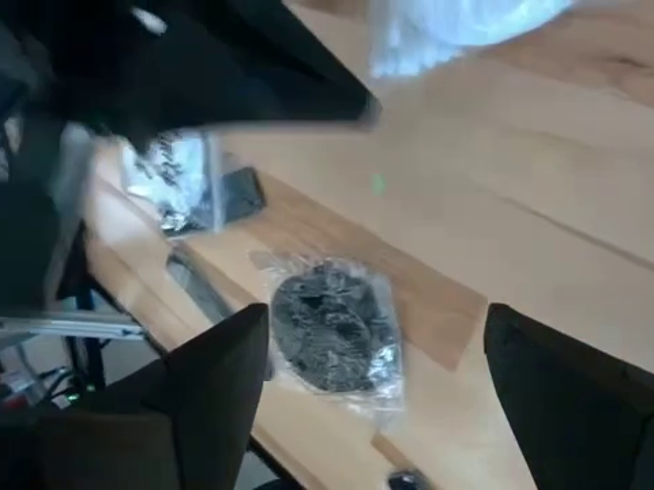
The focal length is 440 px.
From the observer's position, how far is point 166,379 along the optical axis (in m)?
0.067

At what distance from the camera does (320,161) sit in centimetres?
22.1

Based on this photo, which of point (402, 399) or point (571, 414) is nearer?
point (571, 414)

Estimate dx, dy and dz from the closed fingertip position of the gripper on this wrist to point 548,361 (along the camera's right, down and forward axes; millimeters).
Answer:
(27, 2, -31)

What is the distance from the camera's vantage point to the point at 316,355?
0.262 meters

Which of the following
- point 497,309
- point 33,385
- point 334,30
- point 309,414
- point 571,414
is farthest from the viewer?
point 33,385

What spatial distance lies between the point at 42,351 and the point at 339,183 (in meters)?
3.915

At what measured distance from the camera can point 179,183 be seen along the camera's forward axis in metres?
0.273

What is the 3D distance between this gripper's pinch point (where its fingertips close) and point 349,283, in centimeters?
12.0

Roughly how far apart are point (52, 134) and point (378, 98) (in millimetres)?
123

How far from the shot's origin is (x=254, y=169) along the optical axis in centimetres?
25.7

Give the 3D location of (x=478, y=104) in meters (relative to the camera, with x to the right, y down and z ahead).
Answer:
(0.056, -0.052, 0.161)

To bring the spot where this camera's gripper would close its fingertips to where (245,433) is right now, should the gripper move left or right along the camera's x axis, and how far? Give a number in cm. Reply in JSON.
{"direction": "left", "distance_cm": 2.9}

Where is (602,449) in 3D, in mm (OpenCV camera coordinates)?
(41, 31, 65)

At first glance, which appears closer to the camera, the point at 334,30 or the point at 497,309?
the point at 497,309

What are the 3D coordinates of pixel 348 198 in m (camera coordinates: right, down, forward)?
(0.010, -0.023, 0.217)

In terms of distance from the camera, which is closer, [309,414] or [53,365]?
[309,414]

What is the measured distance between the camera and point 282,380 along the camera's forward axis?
310 mm

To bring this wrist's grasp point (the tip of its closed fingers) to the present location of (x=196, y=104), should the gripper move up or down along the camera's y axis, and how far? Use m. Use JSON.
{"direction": "up", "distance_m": 0.057}

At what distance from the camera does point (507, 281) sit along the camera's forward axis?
17.6cm

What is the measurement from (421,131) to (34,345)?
400.1 centimetres

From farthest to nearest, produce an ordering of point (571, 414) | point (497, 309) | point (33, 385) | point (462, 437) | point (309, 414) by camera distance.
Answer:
1. point (33, 385)
2. point (309, 414)
3. point (462, 437)
4. point (497, 309)
5. point (571, 414)

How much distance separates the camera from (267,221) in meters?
0.263

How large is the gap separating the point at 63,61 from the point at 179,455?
9.8cm

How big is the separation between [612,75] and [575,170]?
3.1 cm

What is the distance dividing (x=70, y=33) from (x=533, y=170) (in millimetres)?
147

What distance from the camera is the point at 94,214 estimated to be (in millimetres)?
438
